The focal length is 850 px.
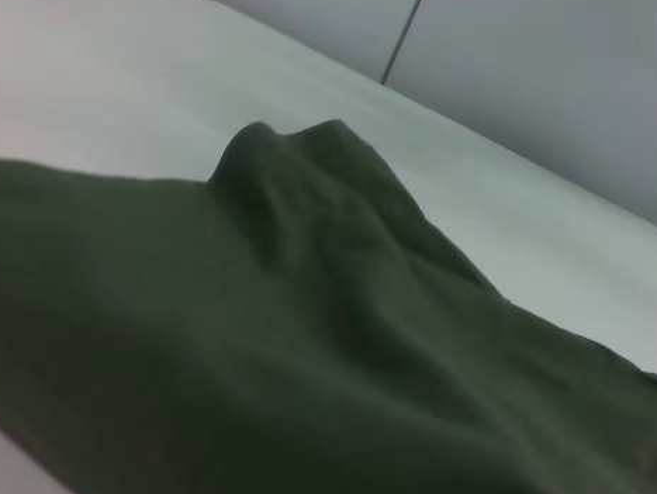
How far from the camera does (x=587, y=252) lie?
24.02 inches

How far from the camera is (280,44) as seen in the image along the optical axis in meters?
0.812

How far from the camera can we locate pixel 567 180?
2.736ft

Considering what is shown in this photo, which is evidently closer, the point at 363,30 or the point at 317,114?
the point at 317,114

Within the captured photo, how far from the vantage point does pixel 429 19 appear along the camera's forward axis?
2.782ft

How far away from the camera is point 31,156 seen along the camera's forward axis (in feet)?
1.257

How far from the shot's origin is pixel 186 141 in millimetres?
480

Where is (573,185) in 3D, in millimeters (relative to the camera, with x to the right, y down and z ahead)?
(224, -57, 786)

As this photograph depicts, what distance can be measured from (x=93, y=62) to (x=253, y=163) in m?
0.171

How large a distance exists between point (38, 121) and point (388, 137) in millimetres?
310

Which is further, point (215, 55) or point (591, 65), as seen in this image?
point (591, 65)

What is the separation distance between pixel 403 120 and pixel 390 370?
433 millimetres

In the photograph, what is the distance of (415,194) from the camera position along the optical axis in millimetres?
563

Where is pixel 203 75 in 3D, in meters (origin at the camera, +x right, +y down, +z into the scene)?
(-0.090, -0.124, 0.615)

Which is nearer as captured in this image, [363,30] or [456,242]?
[456,242]

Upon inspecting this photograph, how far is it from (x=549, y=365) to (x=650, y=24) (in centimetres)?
49.3

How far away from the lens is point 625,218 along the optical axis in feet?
2.462

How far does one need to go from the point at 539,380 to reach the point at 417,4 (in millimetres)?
543

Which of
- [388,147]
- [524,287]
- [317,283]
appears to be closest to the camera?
[317,283]

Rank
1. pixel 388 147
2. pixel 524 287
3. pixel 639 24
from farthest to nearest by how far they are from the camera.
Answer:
pixel 639 24
pixel 388 147
pixel 524 287

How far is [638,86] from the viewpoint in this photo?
80.0 centimetres

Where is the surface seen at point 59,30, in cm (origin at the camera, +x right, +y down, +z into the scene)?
(-17.9, -14.5, 57.3)

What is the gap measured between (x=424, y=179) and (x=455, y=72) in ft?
0.935
